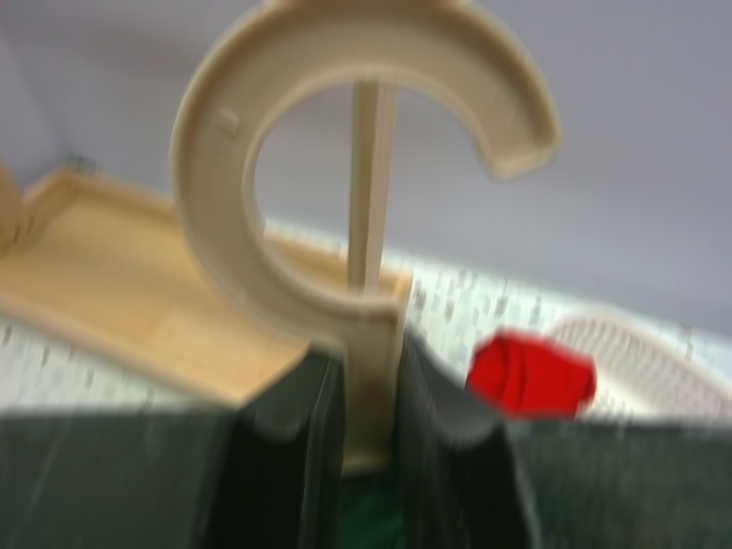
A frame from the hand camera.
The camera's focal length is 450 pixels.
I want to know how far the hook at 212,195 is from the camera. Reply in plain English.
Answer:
3.6 inches, roughly.
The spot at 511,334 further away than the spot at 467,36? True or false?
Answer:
true
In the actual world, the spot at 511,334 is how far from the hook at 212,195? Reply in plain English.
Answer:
Looks like 14.3 inches.
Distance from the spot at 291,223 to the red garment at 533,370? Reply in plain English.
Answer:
approx 18.8 inches
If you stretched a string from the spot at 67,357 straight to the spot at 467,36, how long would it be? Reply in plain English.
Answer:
Somewhere around 23.9 inches.
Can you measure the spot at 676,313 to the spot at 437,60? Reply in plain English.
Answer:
Best guess: 27.5 inches.
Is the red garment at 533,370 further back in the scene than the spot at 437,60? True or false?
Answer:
true
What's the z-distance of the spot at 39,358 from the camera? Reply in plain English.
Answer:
Its depth is about 20.8 inches.
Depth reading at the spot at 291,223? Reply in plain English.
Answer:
Looks like 28.7 inches.
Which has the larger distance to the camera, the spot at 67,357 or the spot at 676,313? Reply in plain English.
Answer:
The farther one is the spot at 676,313.
